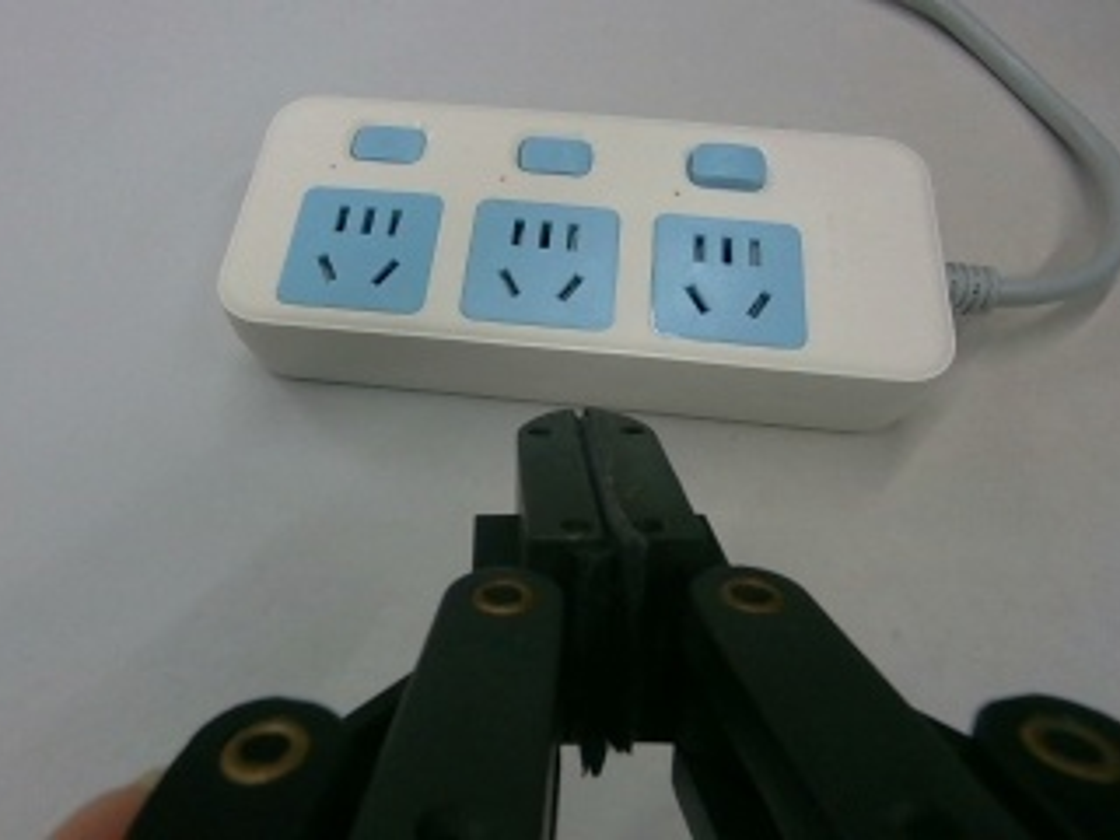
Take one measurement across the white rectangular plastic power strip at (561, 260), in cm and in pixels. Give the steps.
Real span ≈ 16.7 cm
Endpoints: (235, 234), (947, 291)
Apparent span = √((947 − 235)² + (291 − 234)²) = 714 px
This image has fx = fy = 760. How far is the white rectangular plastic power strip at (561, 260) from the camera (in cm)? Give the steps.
Depth = focal length × real span ÷ apparent span = 760 × 16.7 ÷ 714 = 17.8 cm
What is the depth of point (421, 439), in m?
0.189
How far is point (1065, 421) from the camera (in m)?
0.189
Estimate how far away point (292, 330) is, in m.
0.172
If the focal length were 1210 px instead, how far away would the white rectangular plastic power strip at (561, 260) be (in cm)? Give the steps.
Depth = focal length × real span ÷ apparent span = 1210 × 16.7 ÷ 714 = 28.3 cm
